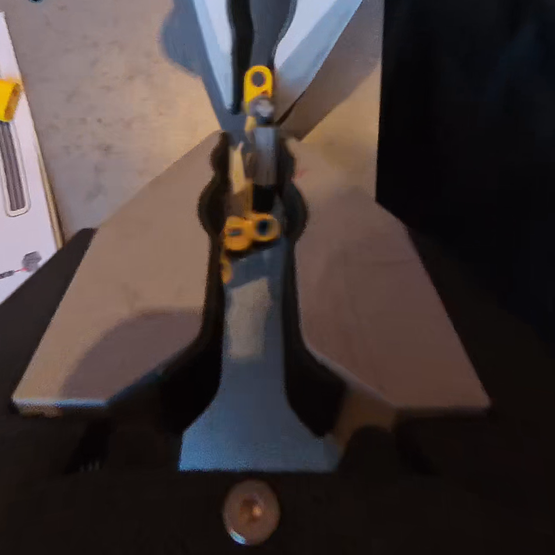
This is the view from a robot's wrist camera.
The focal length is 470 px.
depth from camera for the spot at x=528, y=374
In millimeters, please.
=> Maybe 74 mm.
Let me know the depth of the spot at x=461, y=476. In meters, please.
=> 0.064 m from the camera.
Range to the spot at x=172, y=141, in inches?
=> Maybe 6.9 in.
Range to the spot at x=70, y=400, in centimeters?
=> Approximately 6.8 cm.
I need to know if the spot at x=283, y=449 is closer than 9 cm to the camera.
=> no
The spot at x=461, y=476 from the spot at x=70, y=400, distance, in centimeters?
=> Roughly 5.1 cm.
